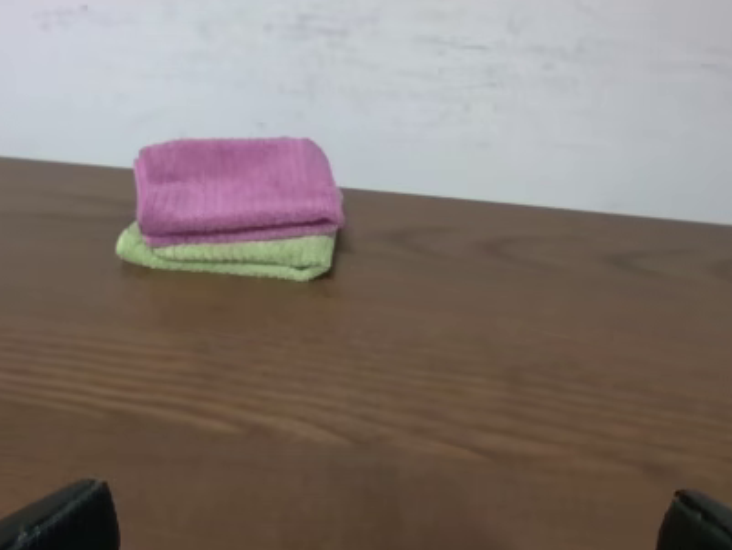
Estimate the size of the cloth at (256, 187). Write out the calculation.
Physical size ≈ 15.1 cm
Edge pixels: (138, 194), (334, 183)
Apparent size = √((334 - 138)² + (194 - 183)²) = 196 px
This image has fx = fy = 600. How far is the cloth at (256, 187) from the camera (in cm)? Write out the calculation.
Depth = focal length · physical size / apparent size = 600 · 15.1 / 196 = 46.2 cm
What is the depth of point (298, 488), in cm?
29.9
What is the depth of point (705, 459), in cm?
33.3
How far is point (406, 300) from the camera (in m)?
0.451
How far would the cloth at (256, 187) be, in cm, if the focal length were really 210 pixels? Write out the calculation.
Depth = focal length · physical size / apparent size = 210 · 15.1 / 196 = 16.2 cm
